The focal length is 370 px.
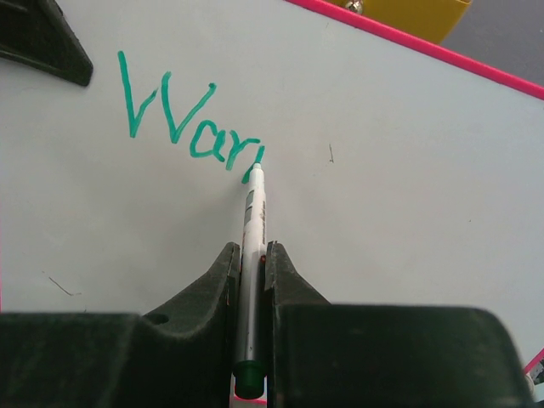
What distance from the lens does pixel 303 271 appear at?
248mm

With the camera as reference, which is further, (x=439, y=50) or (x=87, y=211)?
(x=87, y=211)

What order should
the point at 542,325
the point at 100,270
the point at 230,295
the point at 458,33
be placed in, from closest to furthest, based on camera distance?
1. the point at 230,295
2. the point at 100,270
3. the point at 542,325
4. the point at 458,33

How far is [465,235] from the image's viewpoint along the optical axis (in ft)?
0.784

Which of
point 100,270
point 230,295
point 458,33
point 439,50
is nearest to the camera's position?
point 230,295

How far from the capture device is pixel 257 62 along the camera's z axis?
7.33 inches

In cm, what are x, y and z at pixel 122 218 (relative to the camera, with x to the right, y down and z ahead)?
(-9.1, 0.9, 22.4)

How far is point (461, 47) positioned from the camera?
1.775 feet

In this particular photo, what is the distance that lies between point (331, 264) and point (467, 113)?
12.1 cm

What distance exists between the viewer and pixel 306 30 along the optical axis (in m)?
0.180

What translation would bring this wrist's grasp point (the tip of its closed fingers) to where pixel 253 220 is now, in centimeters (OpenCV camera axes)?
(0.0, -1.2, 0.1)

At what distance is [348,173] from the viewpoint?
0.217m

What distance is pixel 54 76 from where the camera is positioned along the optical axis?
0.608 feet

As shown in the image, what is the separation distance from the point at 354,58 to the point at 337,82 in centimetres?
1.5

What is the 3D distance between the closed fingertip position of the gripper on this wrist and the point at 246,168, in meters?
0.075

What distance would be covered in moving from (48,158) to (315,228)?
6.31 inches

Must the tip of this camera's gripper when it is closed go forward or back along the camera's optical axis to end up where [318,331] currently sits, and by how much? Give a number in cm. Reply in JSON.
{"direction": "back", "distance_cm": 11.6}

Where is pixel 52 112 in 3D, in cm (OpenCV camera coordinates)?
(-11.6, -4.8, 19.4)

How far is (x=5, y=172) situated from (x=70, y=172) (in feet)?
0.119

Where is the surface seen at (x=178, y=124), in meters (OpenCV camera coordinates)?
(-0.051, -0.043, 0.199)

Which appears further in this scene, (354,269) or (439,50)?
(354,269)

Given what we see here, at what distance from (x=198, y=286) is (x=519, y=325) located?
11.26 inches

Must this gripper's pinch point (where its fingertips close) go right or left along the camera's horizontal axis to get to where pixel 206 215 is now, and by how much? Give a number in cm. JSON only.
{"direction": "left", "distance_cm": 3.3}

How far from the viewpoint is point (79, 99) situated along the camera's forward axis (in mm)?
191

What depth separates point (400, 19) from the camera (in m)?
0.375

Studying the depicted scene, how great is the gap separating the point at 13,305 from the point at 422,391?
0.299m

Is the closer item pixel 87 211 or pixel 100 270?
pixel 87 211
